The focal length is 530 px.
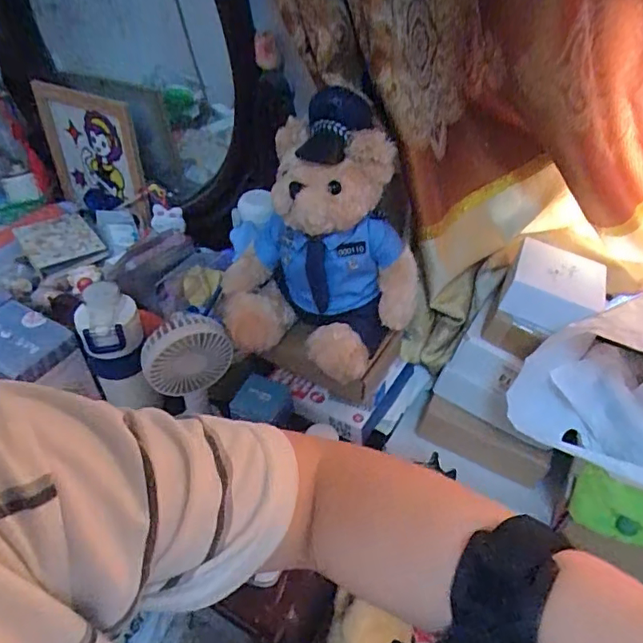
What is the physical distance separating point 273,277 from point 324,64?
0.236 meters

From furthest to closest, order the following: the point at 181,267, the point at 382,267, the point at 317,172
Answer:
the point at 181,267 > the point at 382,267 > the point at 317,172

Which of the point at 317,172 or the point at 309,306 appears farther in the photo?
the point at 309,306

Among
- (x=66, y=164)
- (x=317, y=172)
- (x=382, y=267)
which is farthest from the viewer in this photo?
(x=66, y=164)

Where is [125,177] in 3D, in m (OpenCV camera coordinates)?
(-0.340, -0.250, 0.924)

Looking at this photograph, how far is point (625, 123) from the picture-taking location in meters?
0.563

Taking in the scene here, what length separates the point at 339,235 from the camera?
0.538 m

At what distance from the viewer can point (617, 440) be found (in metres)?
0.540

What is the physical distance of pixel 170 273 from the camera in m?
0.756

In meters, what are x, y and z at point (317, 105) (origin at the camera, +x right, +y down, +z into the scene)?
(-0.004, -0.206, 0.508)

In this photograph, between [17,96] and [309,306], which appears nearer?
[309,306]

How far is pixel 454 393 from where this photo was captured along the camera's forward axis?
66.5 cm

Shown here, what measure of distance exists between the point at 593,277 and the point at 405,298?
0.751 ft

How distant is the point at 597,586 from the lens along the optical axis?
207 millimetres

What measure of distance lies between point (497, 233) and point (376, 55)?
0.248 metres

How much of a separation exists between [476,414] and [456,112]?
1.197ft

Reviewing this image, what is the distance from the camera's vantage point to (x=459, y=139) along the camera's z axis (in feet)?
2.051

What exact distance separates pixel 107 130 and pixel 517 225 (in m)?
0.659

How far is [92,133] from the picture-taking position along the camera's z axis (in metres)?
0.891

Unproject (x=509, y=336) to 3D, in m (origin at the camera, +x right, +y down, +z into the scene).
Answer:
(0.217, 0.017, 0.616)

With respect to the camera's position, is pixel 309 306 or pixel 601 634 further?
pixel 309 306

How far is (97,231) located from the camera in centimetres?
91.4

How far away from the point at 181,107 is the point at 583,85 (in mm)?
850
